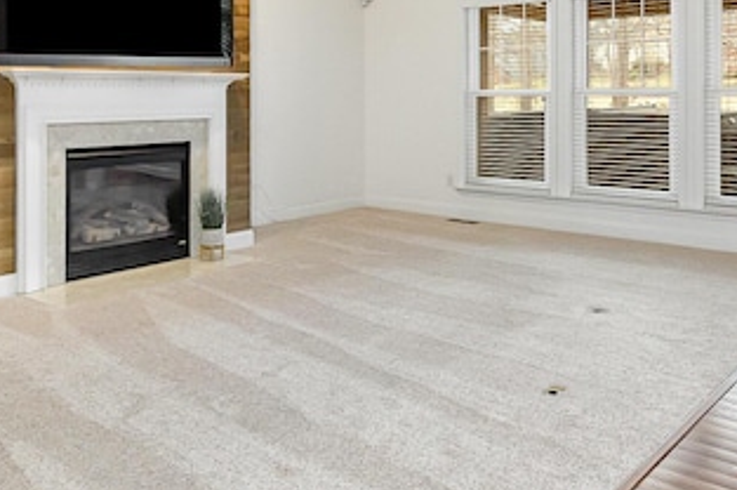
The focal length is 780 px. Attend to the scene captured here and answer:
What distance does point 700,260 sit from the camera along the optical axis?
5784 mm

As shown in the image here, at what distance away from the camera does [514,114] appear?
24.1 ft

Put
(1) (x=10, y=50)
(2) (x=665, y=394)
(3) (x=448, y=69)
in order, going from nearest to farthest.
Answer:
(2) (x=665, y=394) < (1) (x=10, y=50) < (3) (x=448, y=69)

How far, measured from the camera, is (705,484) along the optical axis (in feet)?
8.39

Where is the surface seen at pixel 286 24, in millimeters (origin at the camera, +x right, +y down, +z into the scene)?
(-791, -2121, 7418)

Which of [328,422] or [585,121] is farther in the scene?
[585,121]

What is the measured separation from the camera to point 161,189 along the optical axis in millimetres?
5871

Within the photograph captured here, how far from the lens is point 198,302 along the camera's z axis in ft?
15.6

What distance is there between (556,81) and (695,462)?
4.81 meters

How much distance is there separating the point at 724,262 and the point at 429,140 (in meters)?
3.20

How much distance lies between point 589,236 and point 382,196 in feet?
7.97

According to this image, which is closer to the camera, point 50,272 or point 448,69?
point 50,272

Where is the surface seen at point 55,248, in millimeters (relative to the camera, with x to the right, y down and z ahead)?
(-2046, 14, 5172)

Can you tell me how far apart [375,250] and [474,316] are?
1.89 metres

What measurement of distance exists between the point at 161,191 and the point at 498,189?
320 centimetres

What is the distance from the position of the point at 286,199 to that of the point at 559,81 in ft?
9.23

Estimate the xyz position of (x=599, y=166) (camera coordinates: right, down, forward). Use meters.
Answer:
(2.03, -0.70, 6.83)

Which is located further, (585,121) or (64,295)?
(585,121)

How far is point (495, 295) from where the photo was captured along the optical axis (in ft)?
16.0

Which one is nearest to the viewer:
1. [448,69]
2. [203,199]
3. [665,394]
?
[665,394]

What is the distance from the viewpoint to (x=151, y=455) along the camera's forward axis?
278 centimetres

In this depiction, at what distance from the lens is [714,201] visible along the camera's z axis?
6.16m

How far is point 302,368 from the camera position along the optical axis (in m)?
3.61
